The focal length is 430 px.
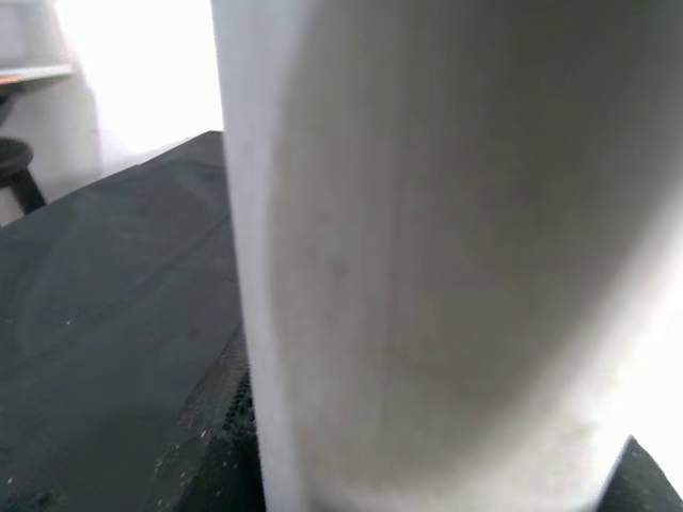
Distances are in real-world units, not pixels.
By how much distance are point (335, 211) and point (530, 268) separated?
0.023 metres

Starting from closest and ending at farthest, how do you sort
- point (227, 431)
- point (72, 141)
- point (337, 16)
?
1. point (337, 16)
2. point (227, 431)
3. point (72, 141)

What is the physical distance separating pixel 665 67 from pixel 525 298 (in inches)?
1.03

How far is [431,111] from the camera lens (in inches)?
1.76

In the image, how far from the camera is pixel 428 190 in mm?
47

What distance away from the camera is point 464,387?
0.181 ft

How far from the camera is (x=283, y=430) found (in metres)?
0.066

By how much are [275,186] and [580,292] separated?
0.039 metres

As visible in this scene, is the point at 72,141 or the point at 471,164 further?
the point at 72,141

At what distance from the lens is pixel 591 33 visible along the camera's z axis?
40 mm

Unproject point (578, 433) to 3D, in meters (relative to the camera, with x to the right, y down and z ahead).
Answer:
(0.033, 0.025, 0.059)

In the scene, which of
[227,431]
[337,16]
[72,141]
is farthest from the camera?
[72,141]

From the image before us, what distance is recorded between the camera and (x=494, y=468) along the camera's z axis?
0.060m

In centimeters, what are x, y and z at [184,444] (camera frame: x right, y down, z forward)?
(-2.3, 2.9, 6.4)

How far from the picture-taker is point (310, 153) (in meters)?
0.051

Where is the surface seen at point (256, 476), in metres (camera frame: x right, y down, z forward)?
(-0.014, 0.036, 0.069)

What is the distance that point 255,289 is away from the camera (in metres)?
0.063

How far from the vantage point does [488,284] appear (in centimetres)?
5.0

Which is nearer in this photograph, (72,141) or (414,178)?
(414,178)

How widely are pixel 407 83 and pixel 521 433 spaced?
0.047 meters

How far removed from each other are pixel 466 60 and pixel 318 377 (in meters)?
0.043
